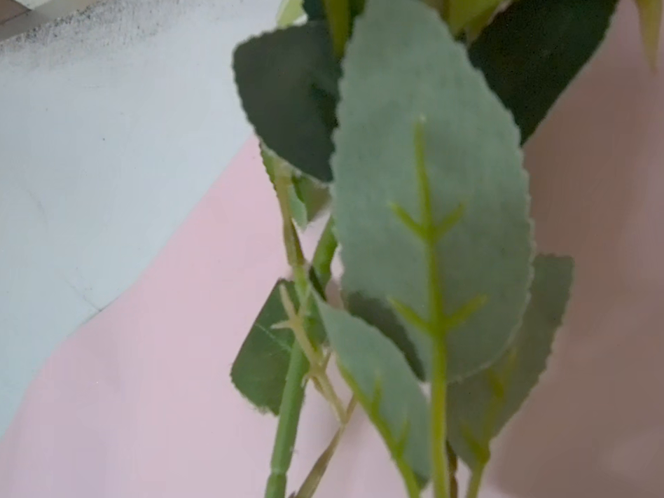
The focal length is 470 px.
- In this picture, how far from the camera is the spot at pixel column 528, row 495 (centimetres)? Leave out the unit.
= 9.9
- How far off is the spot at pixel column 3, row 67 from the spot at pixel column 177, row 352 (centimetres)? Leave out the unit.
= 26.0
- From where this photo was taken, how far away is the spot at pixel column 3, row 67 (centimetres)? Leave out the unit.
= 36.2
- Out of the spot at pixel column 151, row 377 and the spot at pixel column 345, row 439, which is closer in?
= spot at pixel column 345, row 439
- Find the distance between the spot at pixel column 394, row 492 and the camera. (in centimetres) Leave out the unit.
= 12.3
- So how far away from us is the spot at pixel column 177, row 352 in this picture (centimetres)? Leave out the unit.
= 19.6
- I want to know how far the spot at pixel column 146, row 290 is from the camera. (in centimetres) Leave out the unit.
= 21.7
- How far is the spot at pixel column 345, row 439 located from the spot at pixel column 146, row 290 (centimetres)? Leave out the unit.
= 11.6
